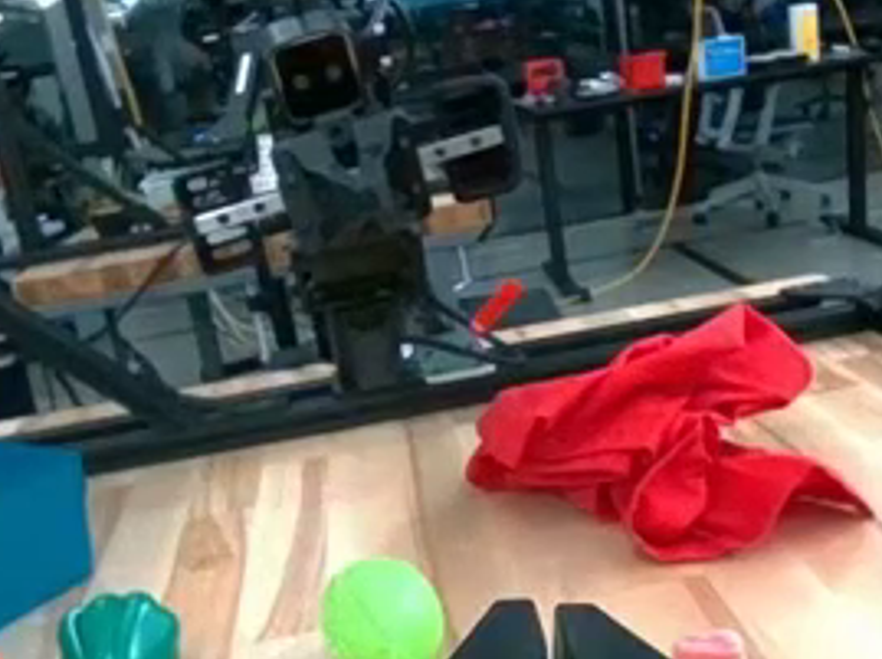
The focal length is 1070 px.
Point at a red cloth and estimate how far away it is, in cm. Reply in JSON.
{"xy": [601, 437], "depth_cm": 53.1}
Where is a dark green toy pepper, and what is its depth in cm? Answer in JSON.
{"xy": [122, 634], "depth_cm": 44.7}
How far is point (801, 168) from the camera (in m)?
4.819
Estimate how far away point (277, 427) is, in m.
0.749
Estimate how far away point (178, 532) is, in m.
0.630
